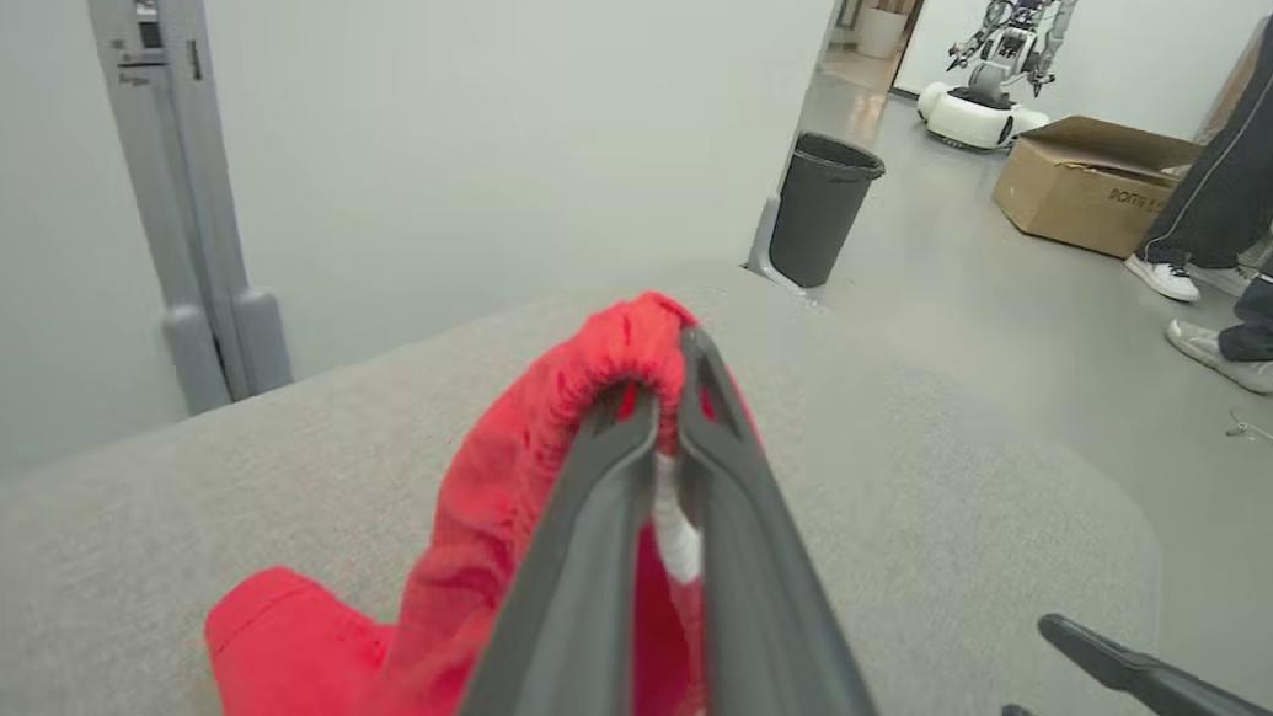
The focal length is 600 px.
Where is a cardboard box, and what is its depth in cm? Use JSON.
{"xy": [1082, 190], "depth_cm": 200.8}
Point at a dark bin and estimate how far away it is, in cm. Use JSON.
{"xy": [830, 174], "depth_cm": 126.7}
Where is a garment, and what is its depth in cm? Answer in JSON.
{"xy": [338, 684], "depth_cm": 20.9}
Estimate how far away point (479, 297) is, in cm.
89.4
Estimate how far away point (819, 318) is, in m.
0.599
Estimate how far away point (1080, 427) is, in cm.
124.7
